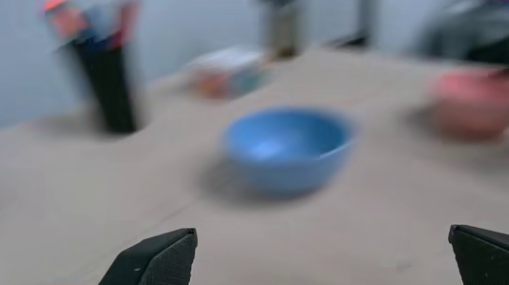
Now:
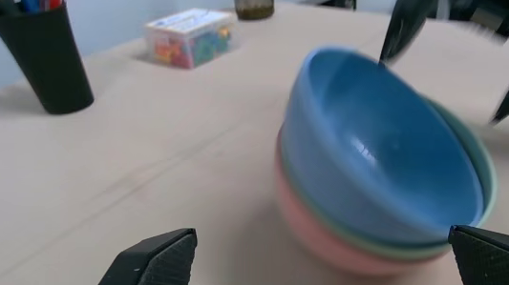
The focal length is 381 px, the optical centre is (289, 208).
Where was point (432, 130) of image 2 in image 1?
moved
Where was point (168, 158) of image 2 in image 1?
[217, 176]
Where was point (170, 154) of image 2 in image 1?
[219, 173]
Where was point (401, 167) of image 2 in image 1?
moved
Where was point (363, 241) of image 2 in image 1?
moved
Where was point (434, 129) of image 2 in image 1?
moved
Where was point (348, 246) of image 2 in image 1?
moved
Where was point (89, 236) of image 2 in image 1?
hidden
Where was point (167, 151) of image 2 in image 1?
[216, 170]
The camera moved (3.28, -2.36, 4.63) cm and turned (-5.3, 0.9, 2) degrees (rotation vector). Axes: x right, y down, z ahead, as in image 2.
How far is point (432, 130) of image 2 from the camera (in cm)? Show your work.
Same point in image 1: it moved, so can't triangulate
Depth ≈ 26.5 cm
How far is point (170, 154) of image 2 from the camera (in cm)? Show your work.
Same point in image 1: (219, 173)
Lens distortion: small
Corrected for the turn = (219, 173) rotated by (5.3, -0.9, -2) degrees = (210, 140)
Parallax in x = 210 - 170 = 40 px
Pixels from centre = 210 - 289 = -79 px
Depth = (focal length * move right - pixels from centre * move ahead) / parallax = (381 * 3.28 - (-79) * 4.63) / 40 = (1249.68 - (-365.77)) / 40 = 1615.45 / 40 = 40.4 cm
